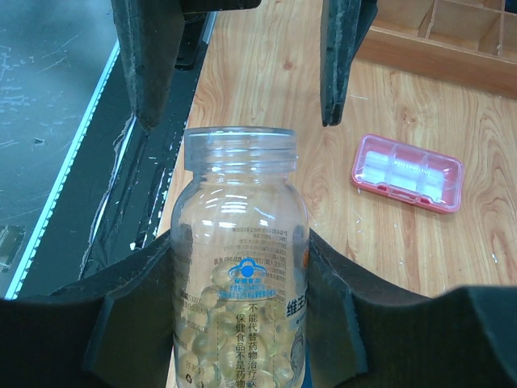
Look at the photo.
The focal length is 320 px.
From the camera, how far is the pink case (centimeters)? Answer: Roughly 33.9 cm
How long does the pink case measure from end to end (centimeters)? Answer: Roughly 11.4 cm
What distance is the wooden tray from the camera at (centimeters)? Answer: Roughly 38.5 cm
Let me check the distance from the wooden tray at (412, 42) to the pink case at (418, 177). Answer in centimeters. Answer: Roughly 17.6 cm
